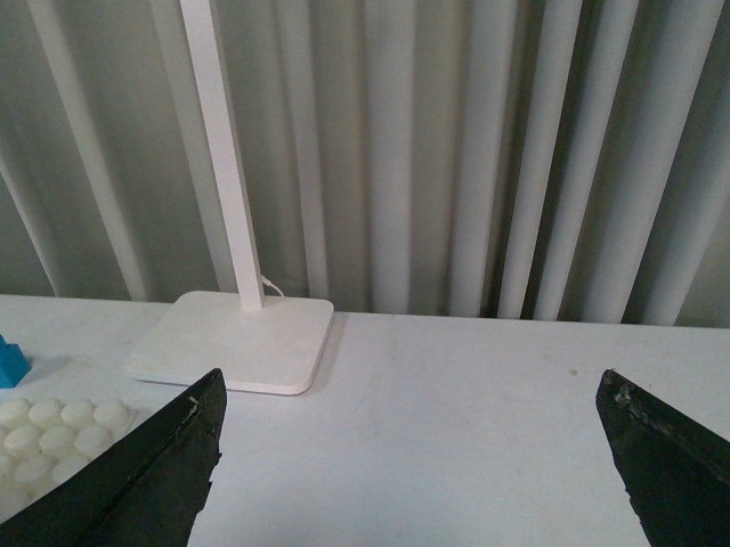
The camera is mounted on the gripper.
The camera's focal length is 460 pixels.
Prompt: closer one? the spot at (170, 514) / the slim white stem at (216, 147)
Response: The spot at (170, 514) is closer to the camera.

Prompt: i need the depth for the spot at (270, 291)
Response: It's roughly 633 millimeters from the lens.

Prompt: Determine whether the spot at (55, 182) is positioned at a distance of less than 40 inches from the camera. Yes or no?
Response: Yes

